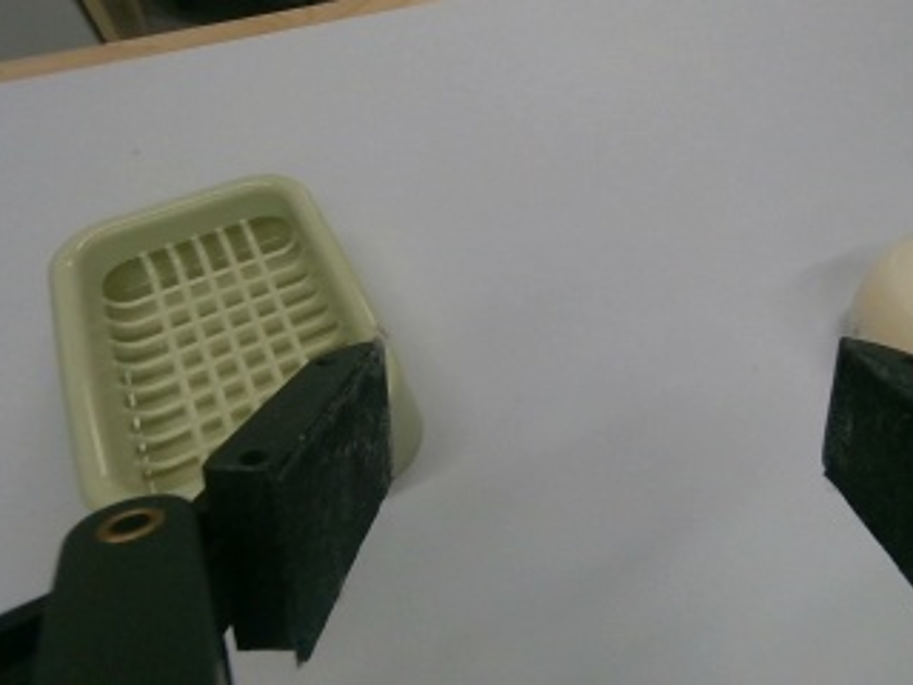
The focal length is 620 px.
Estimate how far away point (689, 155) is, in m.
0.290
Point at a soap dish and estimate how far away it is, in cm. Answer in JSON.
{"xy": [206, 286], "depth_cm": 21.7}
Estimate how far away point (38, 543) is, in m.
0.176
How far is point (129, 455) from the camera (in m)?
0.168
